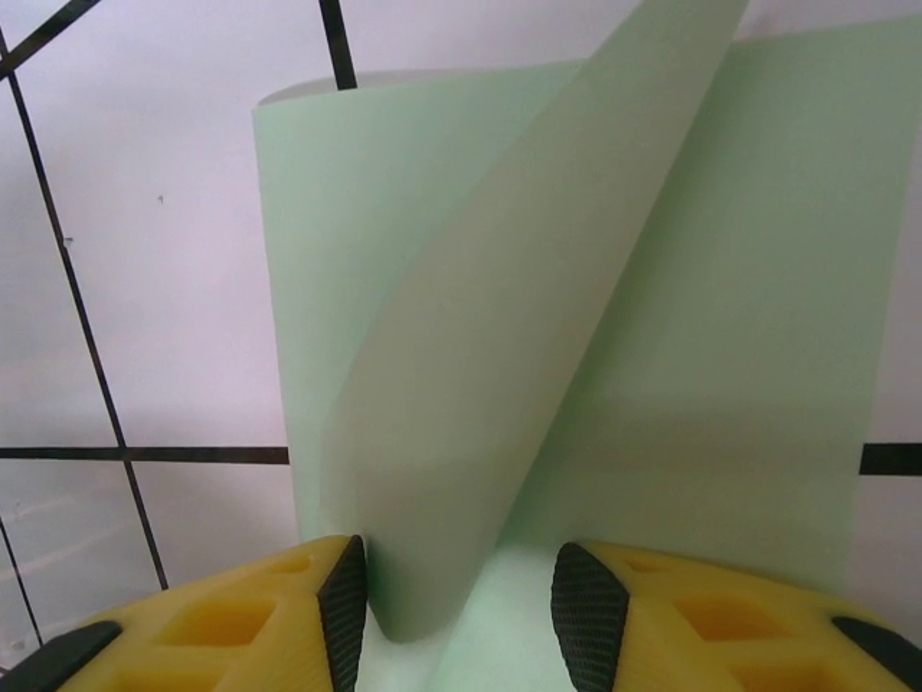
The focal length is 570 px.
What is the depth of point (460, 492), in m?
0.086
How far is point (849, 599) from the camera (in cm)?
6.6
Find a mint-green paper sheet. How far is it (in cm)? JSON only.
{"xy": [455, 219], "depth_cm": 7.9}
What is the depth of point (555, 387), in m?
0.076
